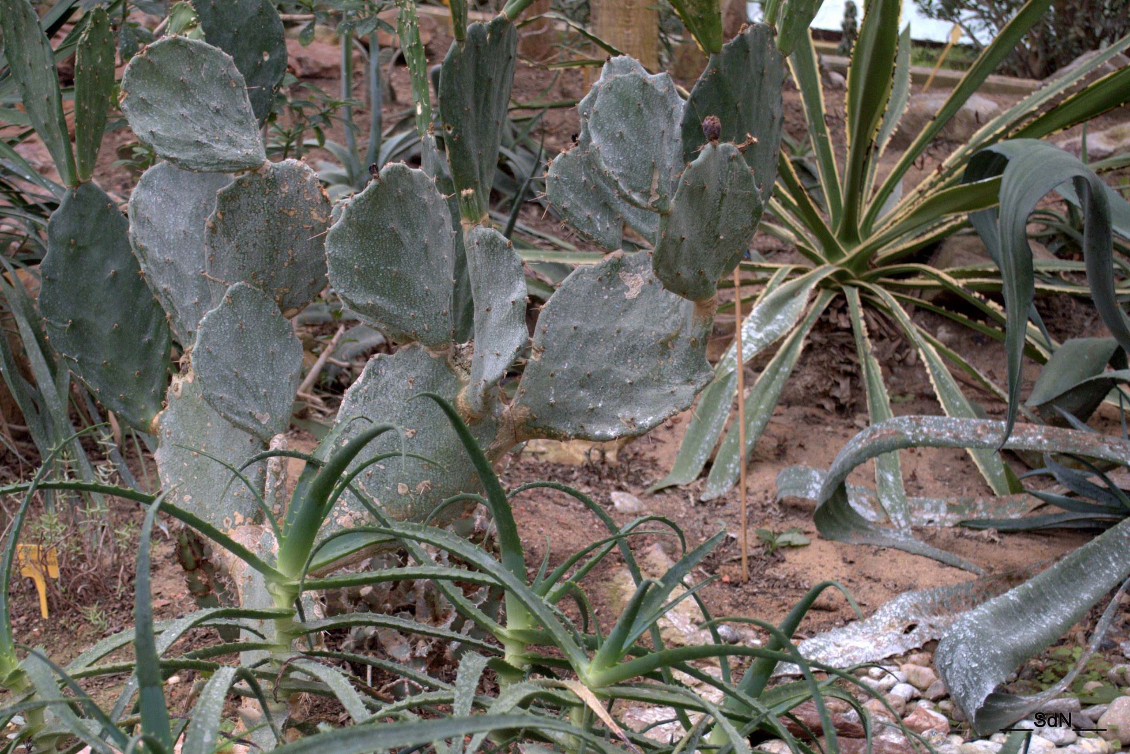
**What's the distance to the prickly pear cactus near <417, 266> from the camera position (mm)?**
1280 mm

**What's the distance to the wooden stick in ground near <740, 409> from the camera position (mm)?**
1747 mm

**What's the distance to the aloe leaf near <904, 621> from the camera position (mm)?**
1527 mm

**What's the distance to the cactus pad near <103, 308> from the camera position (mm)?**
1395 mm

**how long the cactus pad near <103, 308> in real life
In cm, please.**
29.0 cm

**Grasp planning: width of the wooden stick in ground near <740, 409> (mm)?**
10 mm

